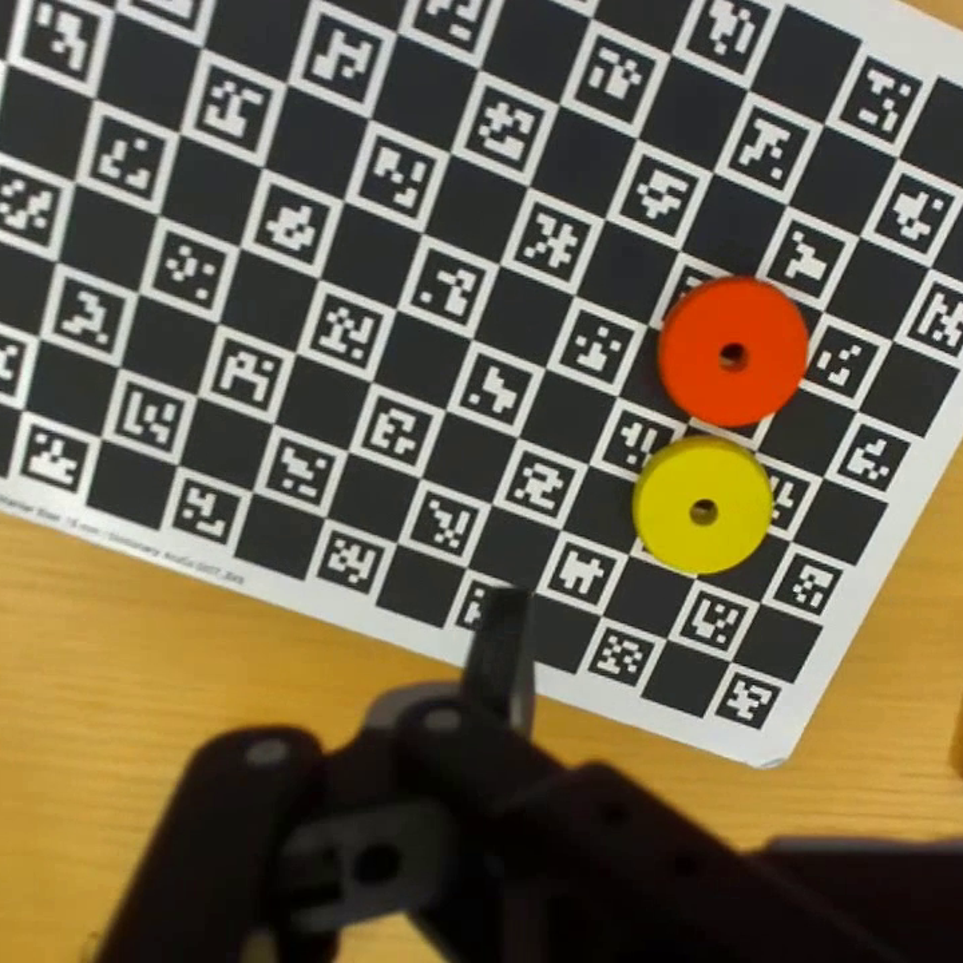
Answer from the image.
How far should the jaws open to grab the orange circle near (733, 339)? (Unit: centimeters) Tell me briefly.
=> Around 4cm across.
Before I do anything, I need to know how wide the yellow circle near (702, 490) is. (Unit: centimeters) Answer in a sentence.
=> I'd say 4cm.
